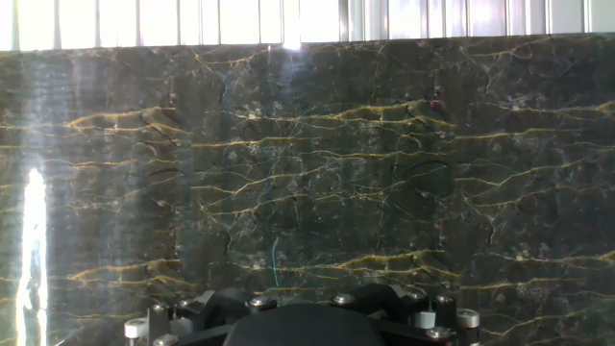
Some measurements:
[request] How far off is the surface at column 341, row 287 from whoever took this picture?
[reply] Approximately 42.2 centimeters.
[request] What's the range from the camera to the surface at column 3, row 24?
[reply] The depth is 41.8 centimeters.
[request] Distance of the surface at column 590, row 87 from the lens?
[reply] Roughly 42.7 centimeters.
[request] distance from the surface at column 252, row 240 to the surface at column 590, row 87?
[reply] Looks like 36.3 centimeters.
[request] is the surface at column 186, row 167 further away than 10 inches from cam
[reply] yes
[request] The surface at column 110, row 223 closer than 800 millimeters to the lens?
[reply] yes
